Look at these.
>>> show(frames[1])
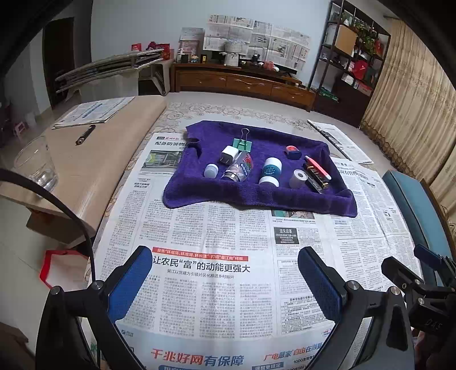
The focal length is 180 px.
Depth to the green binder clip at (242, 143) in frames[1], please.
37.7 cm
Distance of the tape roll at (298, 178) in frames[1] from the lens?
30.6 cm
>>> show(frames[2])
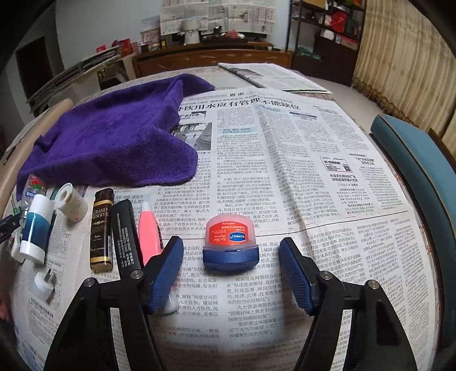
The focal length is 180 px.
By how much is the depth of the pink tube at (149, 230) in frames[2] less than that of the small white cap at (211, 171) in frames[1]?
18.3 cm
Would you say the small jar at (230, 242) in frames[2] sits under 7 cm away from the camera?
no
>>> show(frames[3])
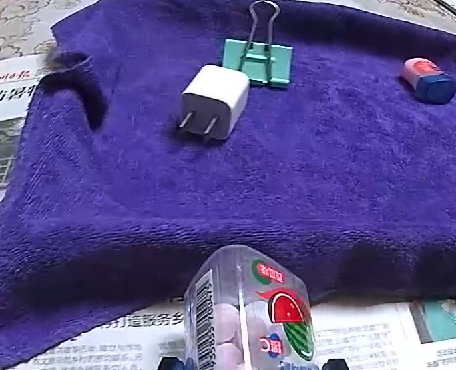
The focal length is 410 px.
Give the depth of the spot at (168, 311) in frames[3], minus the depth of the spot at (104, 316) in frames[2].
9.6 cm
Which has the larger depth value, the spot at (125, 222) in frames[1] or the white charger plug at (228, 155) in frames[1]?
the white charger plug at (228, 155) in frames[1]
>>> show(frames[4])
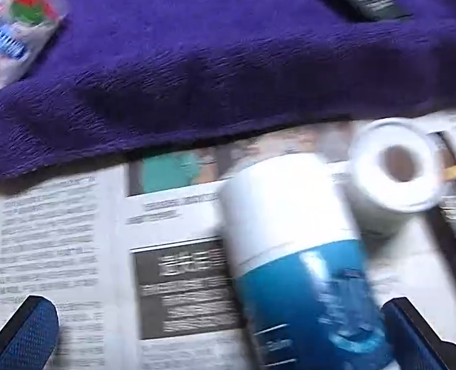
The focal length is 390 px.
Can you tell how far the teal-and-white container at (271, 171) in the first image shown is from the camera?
29.8 cm
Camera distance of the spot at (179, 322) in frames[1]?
16.7 cm
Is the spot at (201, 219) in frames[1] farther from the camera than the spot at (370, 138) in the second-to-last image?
yes
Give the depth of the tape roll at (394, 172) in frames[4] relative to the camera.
10.4 cm
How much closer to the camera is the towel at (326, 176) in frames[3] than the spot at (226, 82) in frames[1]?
154.2 cm
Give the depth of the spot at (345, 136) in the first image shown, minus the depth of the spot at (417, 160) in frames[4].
49.8 cm
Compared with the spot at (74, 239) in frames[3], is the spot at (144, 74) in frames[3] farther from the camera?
yes
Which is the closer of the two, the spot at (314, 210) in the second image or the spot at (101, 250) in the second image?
the spot at (101, 250) in the second image
